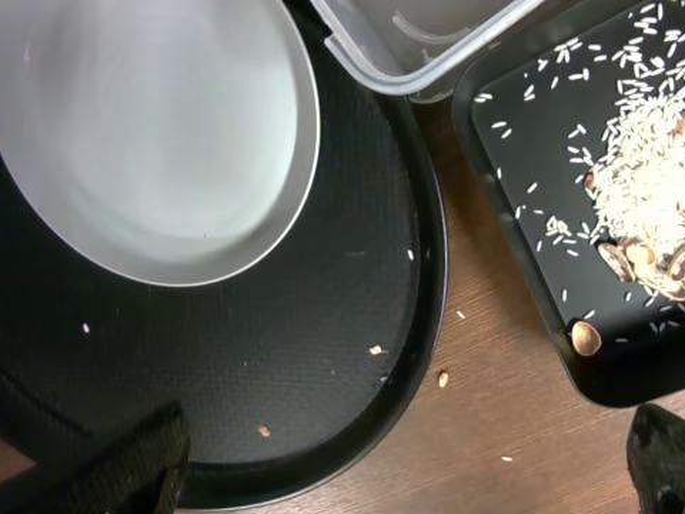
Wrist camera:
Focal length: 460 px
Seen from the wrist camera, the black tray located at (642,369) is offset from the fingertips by 0.130 metres to the right.
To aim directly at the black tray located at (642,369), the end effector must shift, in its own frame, down.
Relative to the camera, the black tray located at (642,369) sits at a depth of 0.253 metres.
